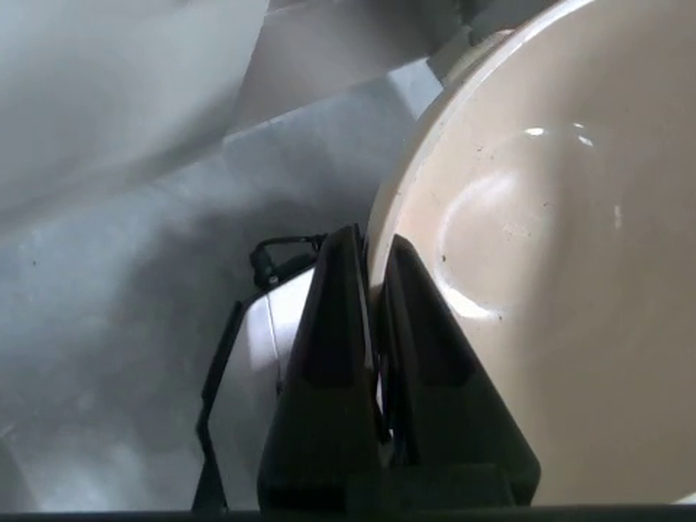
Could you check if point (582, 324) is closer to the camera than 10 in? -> yes
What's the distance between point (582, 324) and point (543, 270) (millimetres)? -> 25
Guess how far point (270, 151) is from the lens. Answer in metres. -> 0.751
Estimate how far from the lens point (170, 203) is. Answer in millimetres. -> 693
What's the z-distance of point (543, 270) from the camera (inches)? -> 6.6
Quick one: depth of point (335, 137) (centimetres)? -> 79.2
